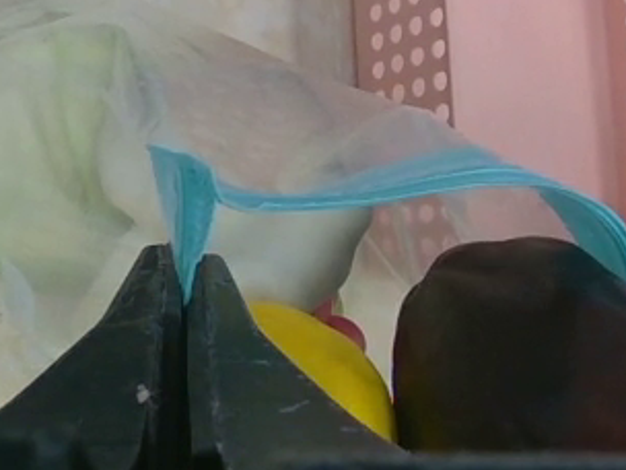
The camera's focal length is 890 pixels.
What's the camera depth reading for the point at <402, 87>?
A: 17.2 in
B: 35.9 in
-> A: 17.2 in
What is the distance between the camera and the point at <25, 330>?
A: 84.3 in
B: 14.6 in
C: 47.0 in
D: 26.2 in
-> B: 14.6 in
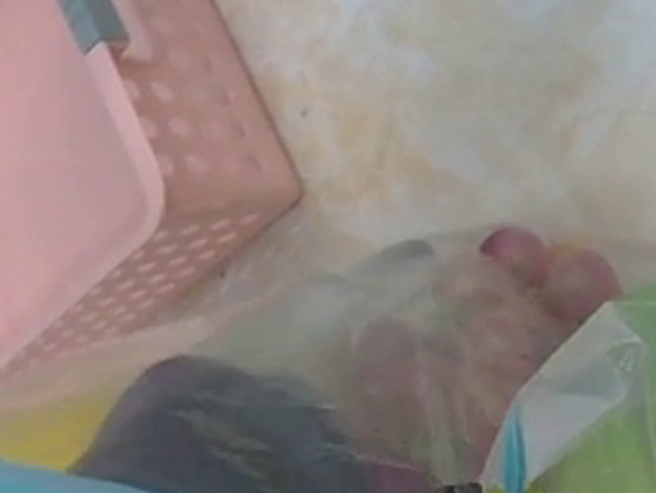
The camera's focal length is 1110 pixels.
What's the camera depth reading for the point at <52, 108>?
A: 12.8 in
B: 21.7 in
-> B: 21.7 in
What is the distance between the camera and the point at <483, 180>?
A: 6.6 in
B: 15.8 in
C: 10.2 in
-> B: 15.8 in
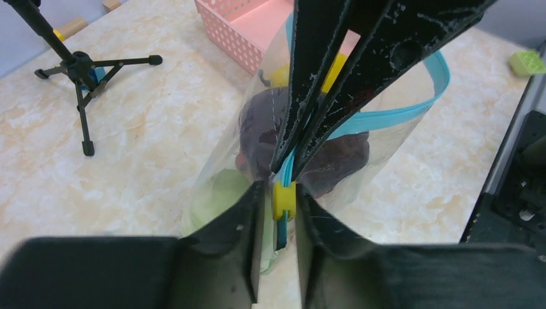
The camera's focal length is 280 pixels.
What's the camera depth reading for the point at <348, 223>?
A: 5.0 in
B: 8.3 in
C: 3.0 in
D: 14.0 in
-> D: 14.0 in
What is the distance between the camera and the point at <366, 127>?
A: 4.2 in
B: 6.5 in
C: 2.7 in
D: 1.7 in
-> B: 6.5 in
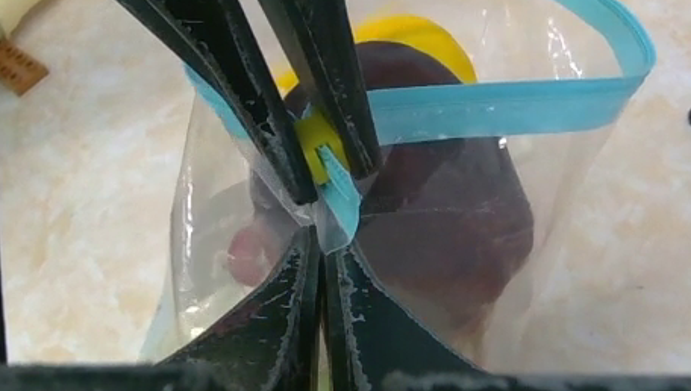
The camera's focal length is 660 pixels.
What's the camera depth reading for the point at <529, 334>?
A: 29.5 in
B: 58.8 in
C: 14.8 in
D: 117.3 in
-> C: 14.8 in
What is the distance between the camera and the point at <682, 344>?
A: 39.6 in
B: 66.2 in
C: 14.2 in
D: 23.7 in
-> C: 14.2 in
